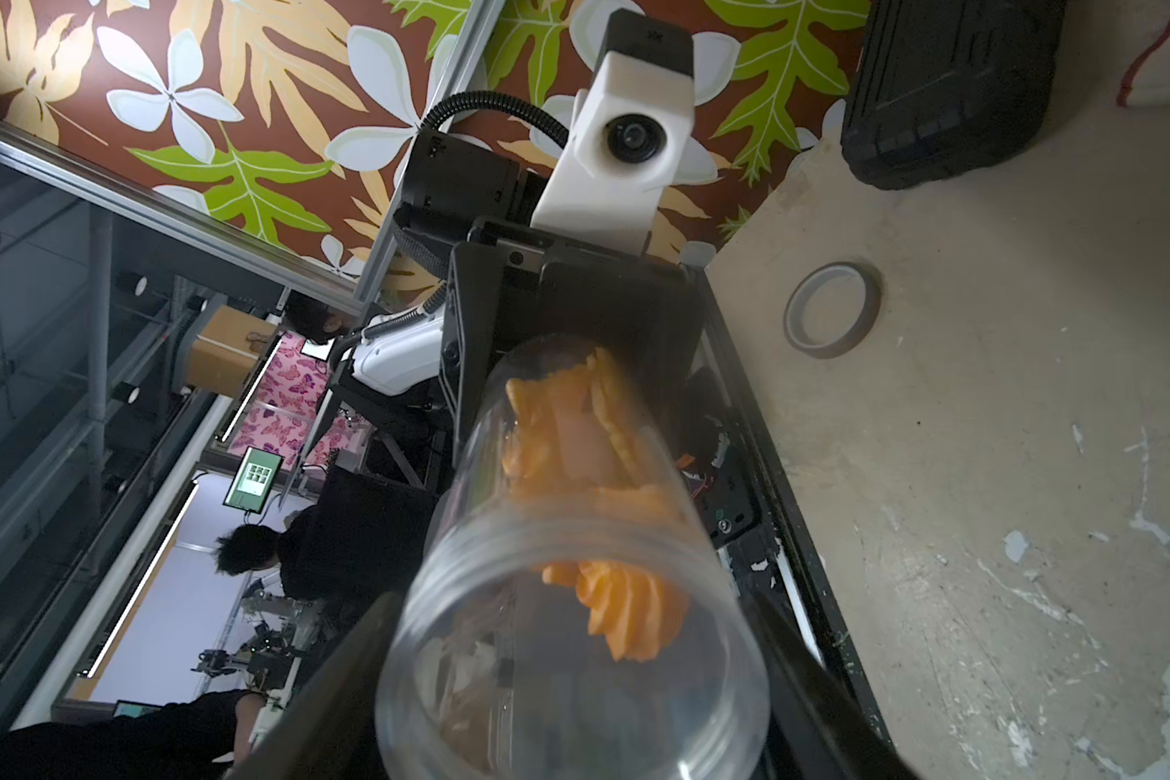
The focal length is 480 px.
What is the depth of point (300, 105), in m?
0.581
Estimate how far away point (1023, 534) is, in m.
0.301
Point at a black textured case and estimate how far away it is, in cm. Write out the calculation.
Position in the image: (955, 75)
Edges: (866, 31), (1053, 68)
Apparent size = √((1053 - 866)² + (68 - 31)²) = 191 px
Actual size ≈ 16.2 cm
Distance = focal length × actual size / apparent size = 480 × 16.2 / 191 = 40.7 cm
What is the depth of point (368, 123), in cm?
59.9
